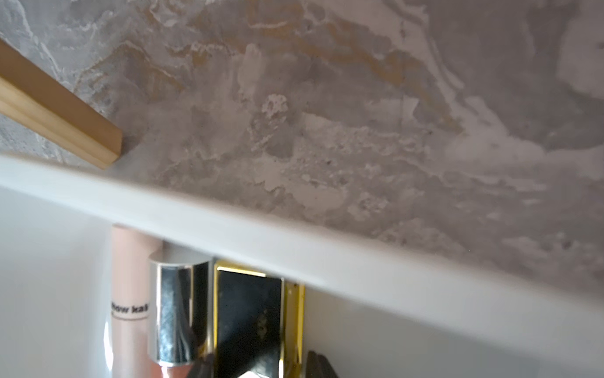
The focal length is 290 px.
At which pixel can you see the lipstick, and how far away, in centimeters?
[250,312], 8.0 centimeters

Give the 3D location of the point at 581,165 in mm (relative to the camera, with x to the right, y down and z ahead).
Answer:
(70, -5, 86)

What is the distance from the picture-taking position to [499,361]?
0.285 ft

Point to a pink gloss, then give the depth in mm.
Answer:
[128, 293], 96 mm

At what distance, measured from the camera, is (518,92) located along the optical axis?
0.09 metres

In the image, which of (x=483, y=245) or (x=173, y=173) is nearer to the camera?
(x=483, y=245)

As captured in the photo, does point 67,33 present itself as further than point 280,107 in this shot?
Yes

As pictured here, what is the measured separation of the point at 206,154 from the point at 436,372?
4.02 inches

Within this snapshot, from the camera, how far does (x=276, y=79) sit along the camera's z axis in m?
0.10

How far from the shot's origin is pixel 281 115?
0.340ft

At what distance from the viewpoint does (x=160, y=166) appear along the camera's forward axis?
0.381 feet

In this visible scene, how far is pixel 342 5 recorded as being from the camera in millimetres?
99

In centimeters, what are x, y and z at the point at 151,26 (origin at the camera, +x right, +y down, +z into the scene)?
(-6.2, -6.2, 11.6)

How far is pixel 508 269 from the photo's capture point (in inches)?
3.52

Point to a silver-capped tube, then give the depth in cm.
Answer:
[176,312], 8.9 cm

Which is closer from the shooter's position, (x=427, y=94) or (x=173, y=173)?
(x=427, y=94)

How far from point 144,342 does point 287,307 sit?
6.0 cm

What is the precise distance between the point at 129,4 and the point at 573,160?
0.523 feet

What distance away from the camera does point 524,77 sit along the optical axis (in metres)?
0.09

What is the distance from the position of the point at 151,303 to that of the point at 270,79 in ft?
0.27
